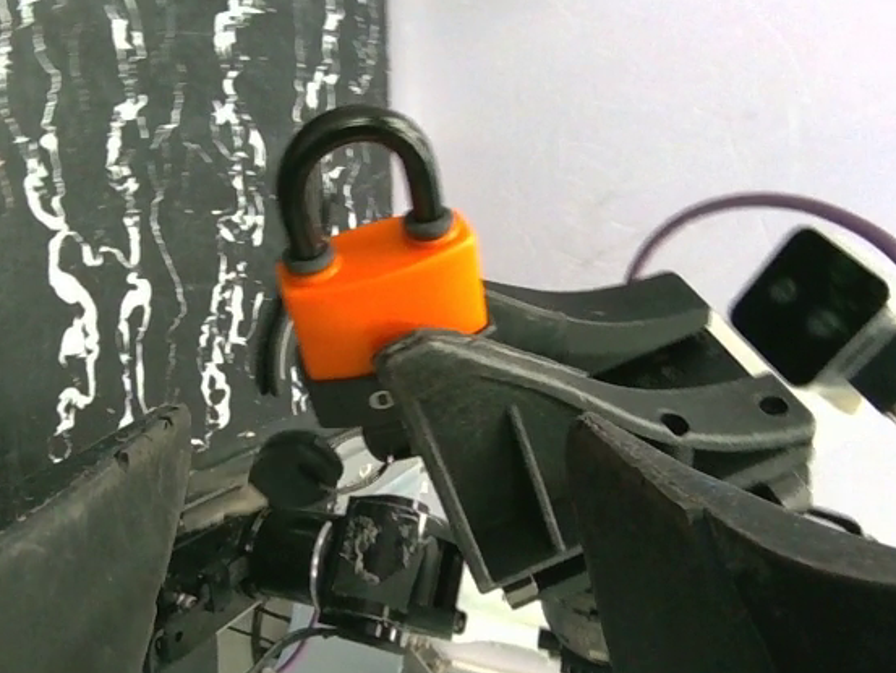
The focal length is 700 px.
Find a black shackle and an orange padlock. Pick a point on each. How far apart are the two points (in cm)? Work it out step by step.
Black shackle: pixel (349, 125), depth ~ 12.8 cm
Orange padlock: pixel (381, 281), depth ~ 14.2 cm
Gap in the image plane ~ 2.8 cm
Depth gap = 14.2 - 12.8 = 1.4 cm
Total distance = sqrt(gap in the image plane**2 + depth gap**2) = sqrt(2.8**2 + 1.4**2) = 3.1 cm
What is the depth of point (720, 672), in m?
0.08
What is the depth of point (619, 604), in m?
0.12
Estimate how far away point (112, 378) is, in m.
0.37
